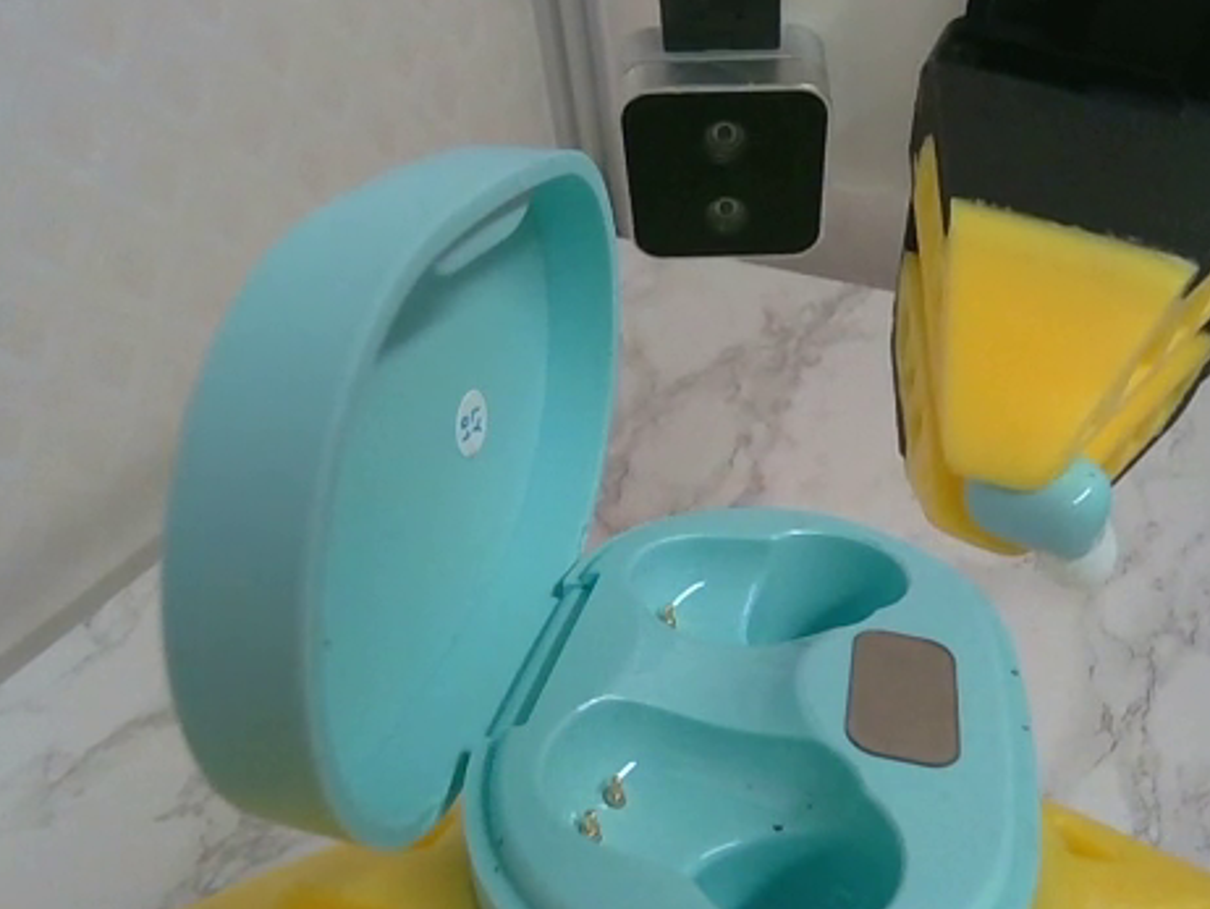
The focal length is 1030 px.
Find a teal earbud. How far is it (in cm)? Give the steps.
Pixel: (1056, 512)
Edge pixels: (976, 521), (1109, 516)
Apparent size = sqrt((1109 - 976)^2 + (521 - 516)^2) = 133 px
Real size ≈ 1.9 cm
Depth = focal length * real size / apparent size = 1030 * 1.9 / 133 = 14.7 cm
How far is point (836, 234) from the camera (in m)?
0.782
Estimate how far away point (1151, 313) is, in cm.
13.7
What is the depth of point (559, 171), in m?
0.077
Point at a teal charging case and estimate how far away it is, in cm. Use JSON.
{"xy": [776, 781], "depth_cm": 7.6}
